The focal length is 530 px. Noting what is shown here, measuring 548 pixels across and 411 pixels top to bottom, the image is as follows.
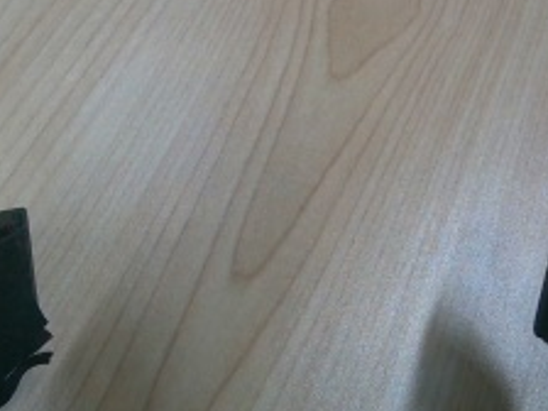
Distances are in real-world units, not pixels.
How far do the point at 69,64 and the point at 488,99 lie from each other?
10.6 cm

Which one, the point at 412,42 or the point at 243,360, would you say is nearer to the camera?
the point at 243,360

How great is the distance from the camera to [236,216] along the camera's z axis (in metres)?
0.117

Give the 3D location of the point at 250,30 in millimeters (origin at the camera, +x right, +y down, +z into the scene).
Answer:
(-6, -46, 142)

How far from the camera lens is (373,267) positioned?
0.114m

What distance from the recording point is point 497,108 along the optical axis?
0.444 feet

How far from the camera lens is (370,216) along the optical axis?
119 millimetres

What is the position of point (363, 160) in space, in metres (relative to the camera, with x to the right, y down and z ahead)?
(0.021, -0.010, 0.126)

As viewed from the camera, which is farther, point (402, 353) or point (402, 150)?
point (402, 150)

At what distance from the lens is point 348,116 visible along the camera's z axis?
0.431 ft

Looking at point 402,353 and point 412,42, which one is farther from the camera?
point 412,42

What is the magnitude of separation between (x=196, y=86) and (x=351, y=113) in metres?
0.039

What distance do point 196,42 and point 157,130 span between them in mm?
29

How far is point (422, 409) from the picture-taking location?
0.102 meters

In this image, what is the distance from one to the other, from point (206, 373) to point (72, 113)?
7.0 cm

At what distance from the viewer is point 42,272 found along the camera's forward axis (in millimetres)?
108

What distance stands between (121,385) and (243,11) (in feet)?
0.331

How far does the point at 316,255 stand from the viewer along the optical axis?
0.114 metres

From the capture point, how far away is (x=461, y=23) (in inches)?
5.83

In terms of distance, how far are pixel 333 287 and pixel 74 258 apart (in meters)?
0.055

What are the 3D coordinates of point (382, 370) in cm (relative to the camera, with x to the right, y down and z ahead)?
(2.1, 3.2, 10.4)
